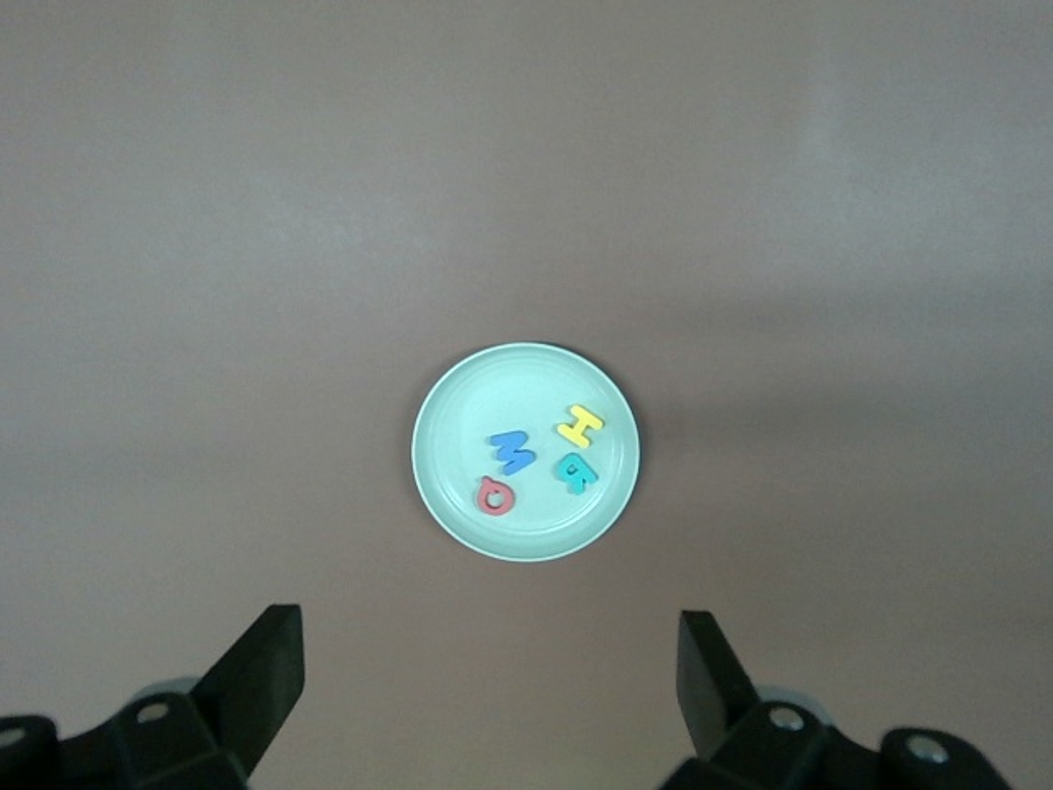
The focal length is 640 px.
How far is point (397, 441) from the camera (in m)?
0.583
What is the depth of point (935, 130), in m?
0.529
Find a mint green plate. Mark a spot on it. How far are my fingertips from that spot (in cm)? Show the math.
Where the fingertips would meet: at (491, 643), depth ≈ 16.4 cm
Mint green plate: at (510, 387), depth ≈ 57.0 cm
Forward = object depth − fingertip depth = 57.0 − 16.4 = 40.6 cm
Right of the fingertips ≈ -0.8 cm
Down from the fingertips ≈ -7.5 cm
Straight-line distance = √(forward² + right² + down²) = √(40.6² + (-0.8)² + (-7.5)²) = 41.3 cm
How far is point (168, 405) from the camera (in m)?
0.577
